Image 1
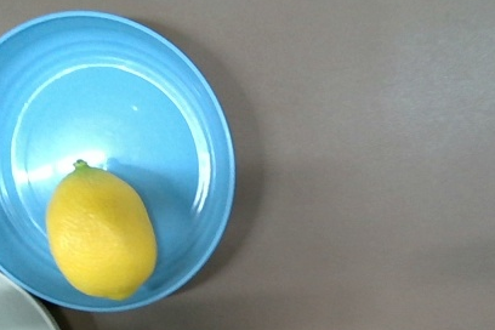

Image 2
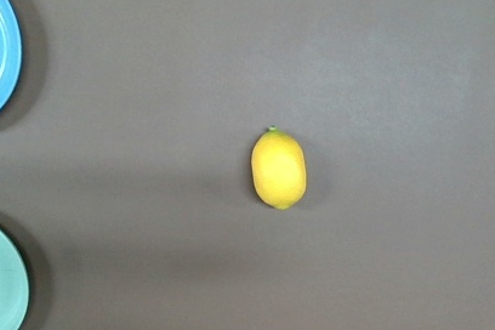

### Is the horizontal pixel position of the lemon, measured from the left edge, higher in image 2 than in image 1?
Yes

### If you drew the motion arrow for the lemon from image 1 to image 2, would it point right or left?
Right

